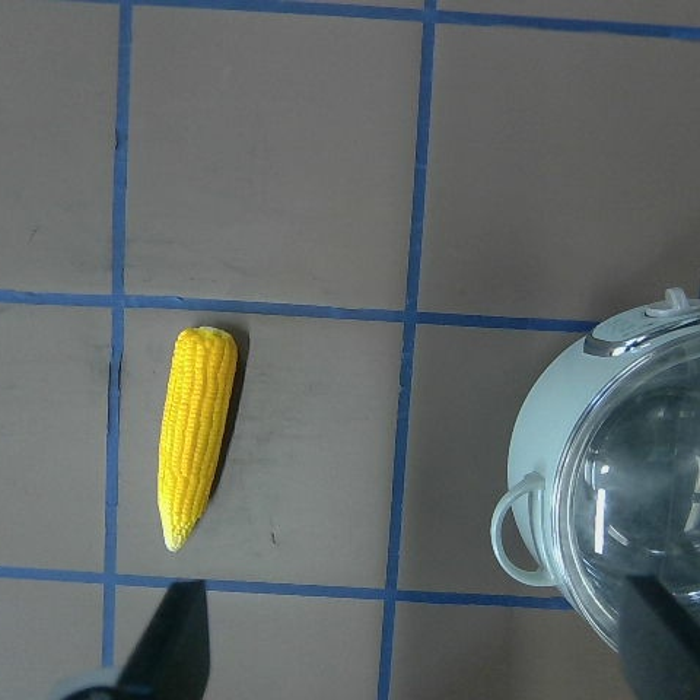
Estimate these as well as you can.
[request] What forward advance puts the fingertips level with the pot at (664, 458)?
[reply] Approximately 12.2 in
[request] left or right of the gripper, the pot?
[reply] Right
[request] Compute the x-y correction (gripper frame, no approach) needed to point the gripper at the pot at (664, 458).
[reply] Right: 8.1 in and down: 2.0 in
